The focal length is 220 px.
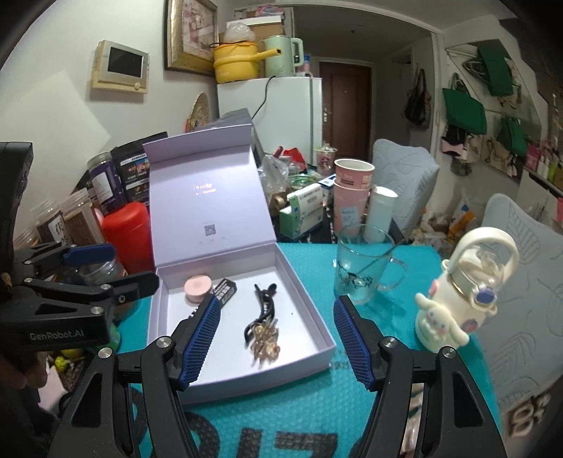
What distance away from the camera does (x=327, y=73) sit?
2.816m

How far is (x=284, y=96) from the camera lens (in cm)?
85.3

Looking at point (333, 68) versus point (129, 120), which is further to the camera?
point (333, 68)

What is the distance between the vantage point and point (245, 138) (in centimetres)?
41.4

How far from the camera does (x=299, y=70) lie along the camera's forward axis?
863 mm

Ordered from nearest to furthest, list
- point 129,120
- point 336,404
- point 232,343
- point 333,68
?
point 336,404
point 232,343
point 129,120
point 333,68

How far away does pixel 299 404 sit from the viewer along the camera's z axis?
204 mm

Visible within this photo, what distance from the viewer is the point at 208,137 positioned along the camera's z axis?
38.2 cm

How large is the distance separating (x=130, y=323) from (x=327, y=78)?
404.0 cm

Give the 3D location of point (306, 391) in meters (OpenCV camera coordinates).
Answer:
(0.036, 0.185, 0.217)

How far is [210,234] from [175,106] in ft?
2.239

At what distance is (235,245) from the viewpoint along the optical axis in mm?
369

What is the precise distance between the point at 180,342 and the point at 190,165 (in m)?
0.399

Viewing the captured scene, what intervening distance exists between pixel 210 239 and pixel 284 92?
2.788 ft

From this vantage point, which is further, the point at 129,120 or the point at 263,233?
the point at 129,120

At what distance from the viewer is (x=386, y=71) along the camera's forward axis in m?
2.197

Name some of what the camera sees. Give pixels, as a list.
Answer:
- clear glass mug (362, 268)

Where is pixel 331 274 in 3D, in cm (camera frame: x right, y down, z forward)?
(10.1, 6.4, 38.9)
